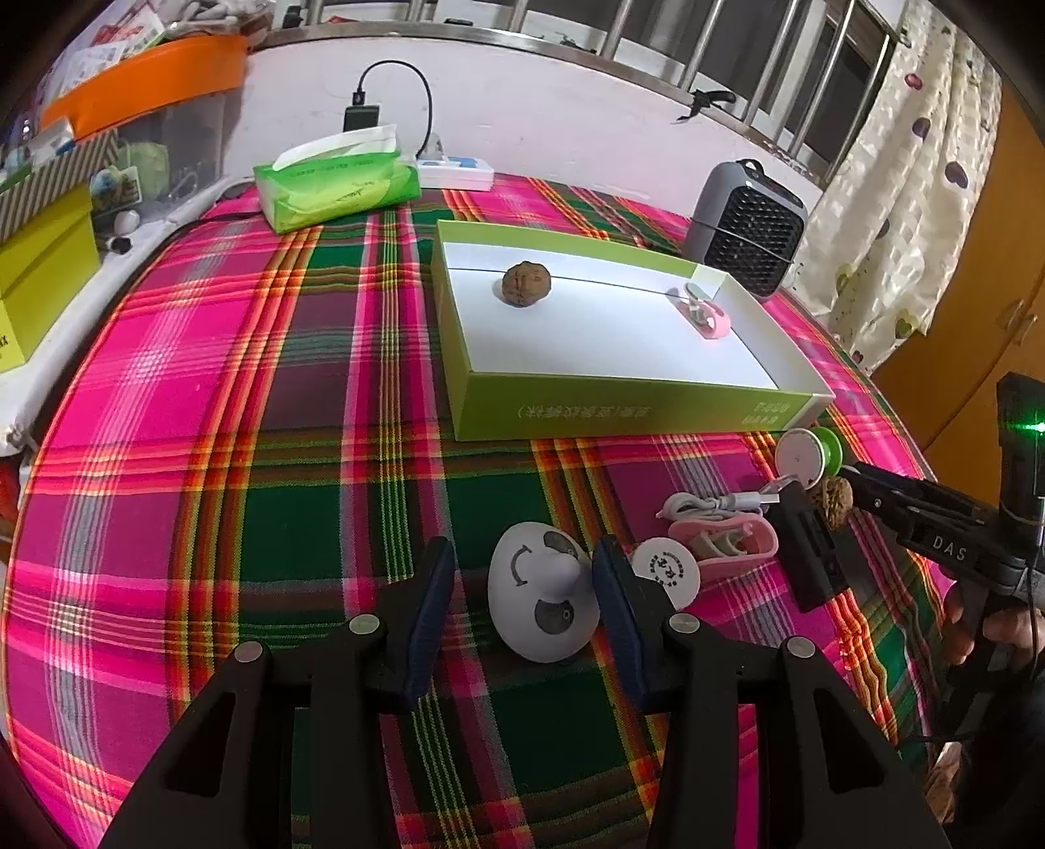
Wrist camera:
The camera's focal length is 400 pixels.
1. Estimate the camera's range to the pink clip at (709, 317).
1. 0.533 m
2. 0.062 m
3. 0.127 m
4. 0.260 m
4. 0.260 m
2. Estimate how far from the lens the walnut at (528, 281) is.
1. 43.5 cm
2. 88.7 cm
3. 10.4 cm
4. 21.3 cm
4. 21.3 cm
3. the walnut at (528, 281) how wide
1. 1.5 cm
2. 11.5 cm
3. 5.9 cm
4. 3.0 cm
4. 3.0 cm
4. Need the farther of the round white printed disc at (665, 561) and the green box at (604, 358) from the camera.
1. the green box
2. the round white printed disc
1. the green box
